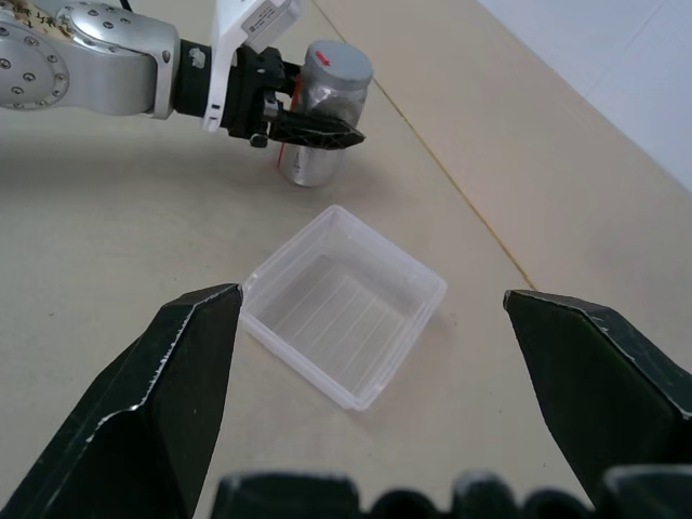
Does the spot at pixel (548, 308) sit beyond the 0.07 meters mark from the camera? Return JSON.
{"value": true}
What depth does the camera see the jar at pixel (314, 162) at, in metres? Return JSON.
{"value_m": 0.347}
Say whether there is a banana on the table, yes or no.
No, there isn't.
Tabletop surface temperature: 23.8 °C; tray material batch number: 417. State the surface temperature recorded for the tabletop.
The tabletop's surface temperature is recorded as 23.8 °C.
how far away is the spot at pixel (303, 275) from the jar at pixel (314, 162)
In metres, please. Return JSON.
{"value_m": 0.096}
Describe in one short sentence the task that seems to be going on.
A robot arm is holding a silvery cylindrical container near a clear, empty tray, perhaps to place it inside or hand it over.
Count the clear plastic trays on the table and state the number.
One.
